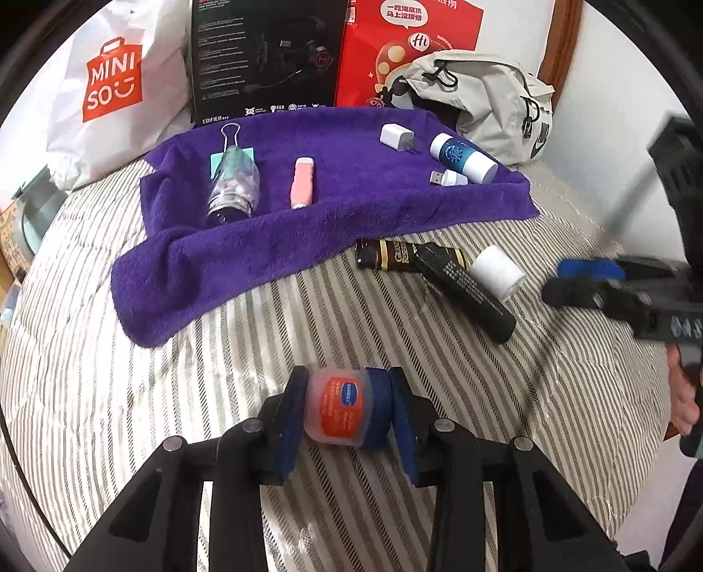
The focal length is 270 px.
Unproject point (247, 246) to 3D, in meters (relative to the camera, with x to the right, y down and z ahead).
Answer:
(-0.054, -0.032, 0.136)

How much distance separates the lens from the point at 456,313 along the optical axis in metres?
0.160

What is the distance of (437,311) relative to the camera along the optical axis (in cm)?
15.9

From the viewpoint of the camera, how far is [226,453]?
2.47 inches

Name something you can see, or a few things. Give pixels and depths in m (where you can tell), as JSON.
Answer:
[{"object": "binder clip", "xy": [244, 155], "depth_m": 0.181}, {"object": "white cylinder", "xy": [498, 273], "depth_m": 0.154}, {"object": "white charger", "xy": [395, 137], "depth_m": 0.263}, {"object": "blue lid", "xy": [378, 409], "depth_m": 0.102}, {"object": "longer black tube", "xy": [465, 290], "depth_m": 0.151}, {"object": "bed", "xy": [132, 440]}]

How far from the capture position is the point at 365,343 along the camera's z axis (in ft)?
0.464

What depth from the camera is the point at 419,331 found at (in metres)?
0.149

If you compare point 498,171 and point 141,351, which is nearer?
point 141,351

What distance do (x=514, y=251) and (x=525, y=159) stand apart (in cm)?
25.9

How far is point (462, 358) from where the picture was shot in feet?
0.464

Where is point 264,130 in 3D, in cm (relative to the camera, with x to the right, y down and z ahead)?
(-9.4, -19.7, 24.8)

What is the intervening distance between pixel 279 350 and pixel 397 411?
0.068 m

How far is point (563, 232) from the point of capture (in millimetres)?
251

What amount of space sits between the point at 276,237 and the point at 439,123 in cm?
30.8

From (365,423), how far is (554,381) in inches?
5.38

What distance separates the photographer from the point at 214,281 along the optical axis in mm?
137

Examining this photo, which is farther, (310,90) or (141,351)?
(310,90)

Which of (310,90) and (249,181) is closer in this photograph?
(249,181)
